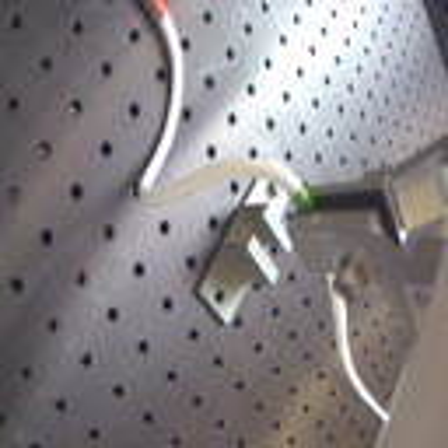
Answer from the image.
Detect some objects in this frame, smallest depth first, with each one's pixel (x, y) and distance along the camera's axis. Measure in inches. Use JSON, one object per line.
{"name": "white cable", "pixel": [166, 145], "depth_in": 8.1}
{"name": "silver metal bracket", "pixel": [243, 257], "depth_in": 8.8}

